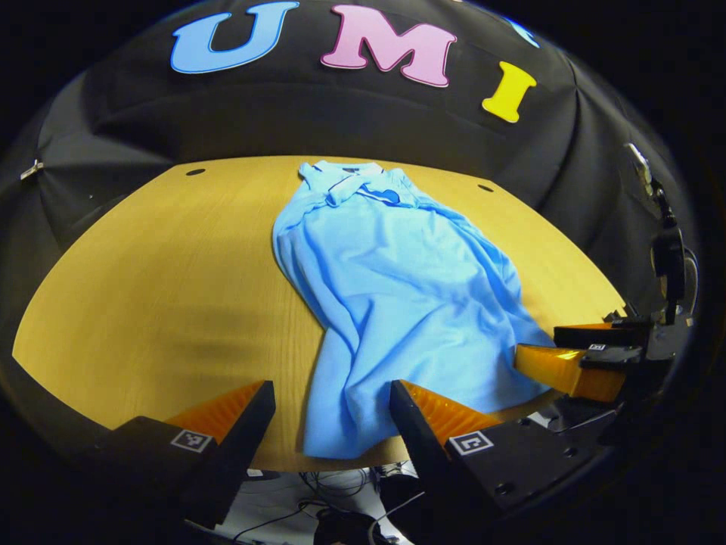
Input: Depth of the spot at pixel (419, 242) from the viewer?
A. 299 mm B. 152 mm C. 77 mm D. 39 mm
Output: A
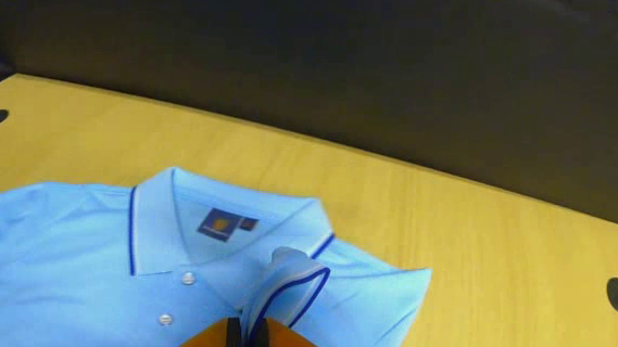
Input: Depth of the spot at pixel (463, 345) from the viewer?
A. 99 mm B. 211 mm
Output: B
